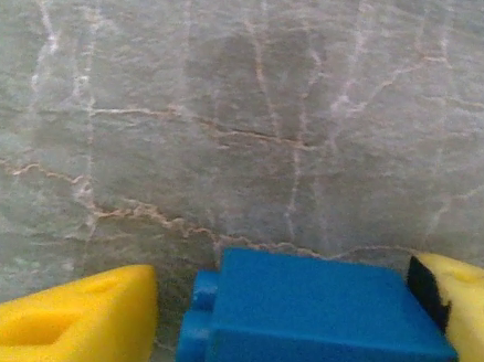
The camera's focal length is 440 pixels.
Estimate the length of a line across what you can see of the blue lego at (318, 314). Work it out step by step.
Physical size ≈ 4.2 cm
Edges: (185, 314), (427, 314)
Size in pixels = 427 - 185 = 242 px
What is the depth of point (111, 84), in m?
0.090
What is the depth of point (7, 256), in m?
0.092
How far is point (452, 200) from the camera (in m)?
0.096
